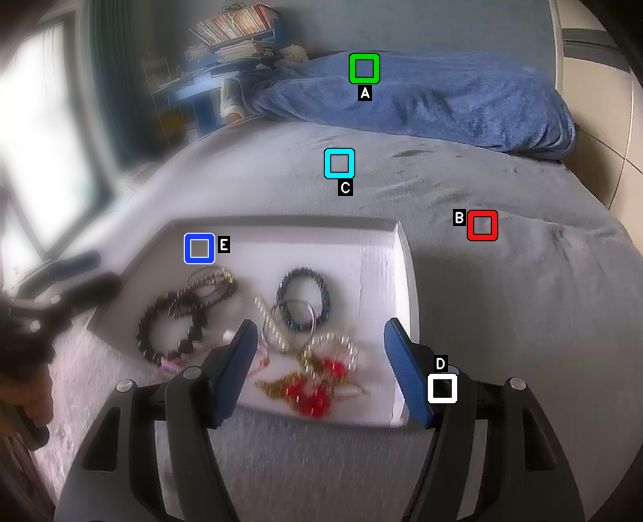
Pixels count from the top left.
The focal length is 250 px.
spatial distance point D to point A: 112 centimeters
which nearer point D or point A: Point D
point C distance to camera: 45 centimeters
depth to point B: 28 centimeters
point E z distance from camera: 29 centimeters
